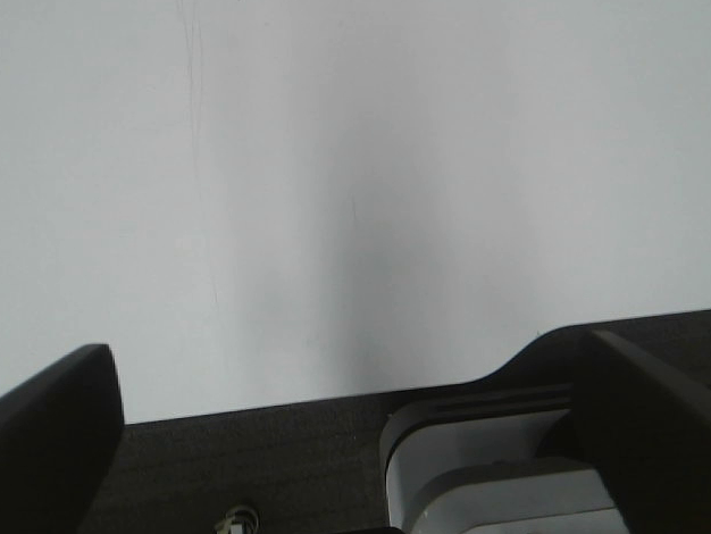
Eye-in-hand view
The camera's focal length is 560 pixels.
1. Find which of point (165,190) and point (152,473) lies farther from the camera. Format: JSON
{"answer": "point (152,473)"}
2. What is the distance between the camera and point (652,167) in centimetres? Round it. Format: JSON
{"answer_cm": 30}
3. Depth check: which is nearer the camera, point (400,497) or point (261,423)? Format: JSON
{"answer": "point (400,497)"}
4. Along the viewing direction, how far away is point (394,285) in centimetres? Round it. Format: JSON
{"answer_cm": 30}
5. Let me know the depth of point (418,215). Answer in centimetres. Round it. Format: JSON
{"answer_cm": 30}
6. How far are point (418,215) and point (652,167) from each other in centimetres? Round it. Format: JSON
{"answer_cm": 13}
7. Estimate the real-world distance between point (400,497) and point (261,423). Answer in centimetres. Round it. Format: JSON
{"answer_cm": 40}
